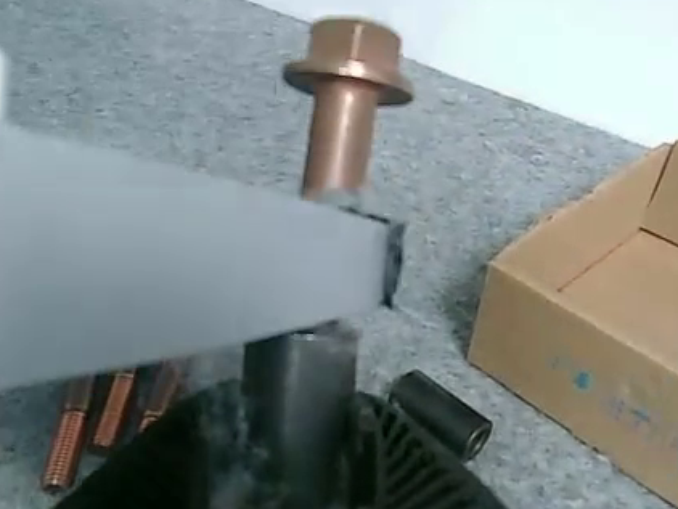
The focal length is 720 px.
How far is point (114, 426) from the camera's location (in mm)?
244

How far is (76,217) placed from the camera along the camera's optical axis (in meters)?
0.062

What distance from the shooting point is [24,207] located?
0.059 m

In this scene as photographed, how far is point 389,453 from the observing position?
110 millimetres

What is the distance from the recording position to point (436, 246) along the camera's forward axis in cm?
35.2

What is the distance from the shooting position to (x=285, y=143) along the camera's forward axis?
42.4 centimetres

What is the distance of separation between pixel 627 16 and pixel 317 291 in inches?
15.98

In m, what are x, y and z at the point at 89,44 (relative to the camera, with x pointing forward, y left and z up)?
(0.519, 0.178, 0.150)

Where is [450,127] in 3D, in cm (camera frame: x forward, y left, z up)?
(45.6, -7.0, 8.0)

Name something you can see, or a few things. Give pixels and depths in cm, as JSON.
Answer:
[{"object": "dark sleeve", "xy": [301, 418], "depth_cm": 11.3}]

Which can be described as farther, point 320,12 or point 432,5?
point 320,12

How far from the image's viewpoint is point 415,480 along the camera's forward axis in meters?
0.102

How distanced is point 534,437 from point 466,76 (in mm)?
324

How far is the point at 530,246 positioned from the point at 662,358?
0.066 meters

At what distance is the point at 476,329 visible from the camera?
0.276 meters

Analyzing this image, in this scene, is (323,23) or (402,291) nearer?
(323,23)

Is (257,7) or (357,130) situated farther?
(257,7)
